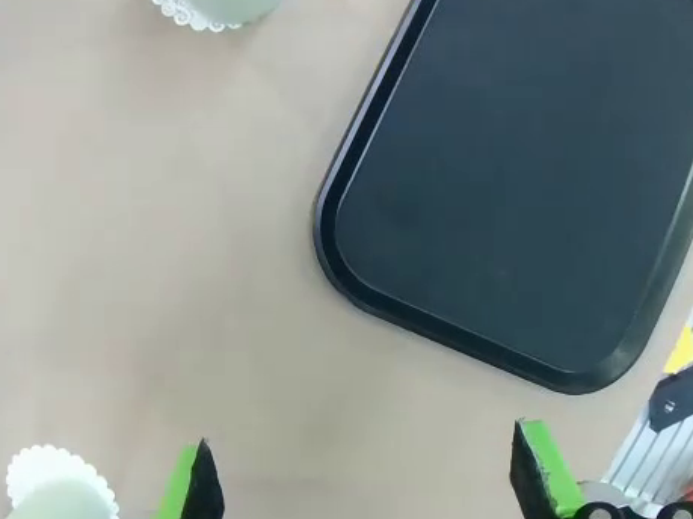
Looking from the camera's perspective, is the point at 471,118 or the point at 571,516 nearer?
the point at 571,516

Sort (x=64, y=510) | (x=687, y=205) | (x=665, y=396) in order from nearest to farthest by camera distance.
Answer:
(x=64, y=510) → (x=687, y=205) → (x=665, y=396)

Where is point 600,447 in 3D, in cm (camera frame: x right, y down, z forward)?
(20.3, 15.2, 39.1)

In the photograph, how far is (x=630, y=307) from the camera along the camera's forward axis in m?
0.371

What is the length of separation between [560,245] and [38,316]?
1.182 ft

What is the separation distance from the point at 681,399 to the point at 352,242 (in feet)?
1.545

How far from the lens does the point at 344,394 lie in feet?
1.184

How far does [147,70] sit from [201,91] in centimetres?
3.9

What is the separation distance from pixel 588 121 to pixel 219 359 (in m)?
0.298

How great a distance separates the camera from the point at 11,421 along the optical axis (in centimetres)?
33.9

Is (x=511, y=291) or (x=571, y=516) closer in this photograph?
(x=571, y=516)

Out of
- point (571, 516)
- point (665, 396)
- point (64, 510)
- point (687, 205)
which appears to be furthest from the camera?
point (665, 396)

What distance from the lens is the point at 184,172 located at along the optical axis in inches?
12.94

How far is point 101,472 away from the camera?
352 millimetres

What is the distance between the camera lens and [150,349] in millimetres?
343

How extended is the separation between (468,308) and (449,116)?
4.96 inches

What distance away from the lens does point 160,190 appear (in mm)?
329

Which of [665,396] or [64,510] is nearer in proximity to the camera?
[64,510]

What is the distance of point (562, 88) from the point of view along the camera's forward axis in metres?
0.342

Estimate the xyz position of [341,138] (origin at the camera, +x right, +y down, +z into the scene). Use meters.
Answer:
(-0.003, -0.075, 0.335)

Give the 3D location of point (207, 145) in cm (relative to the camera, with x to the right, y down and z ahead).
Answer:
(-8.6, -7.0, 32.8)

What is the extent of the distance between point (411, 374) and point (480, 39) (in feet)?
0.748

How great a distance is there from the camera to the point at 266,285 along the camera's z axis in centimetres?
34.4
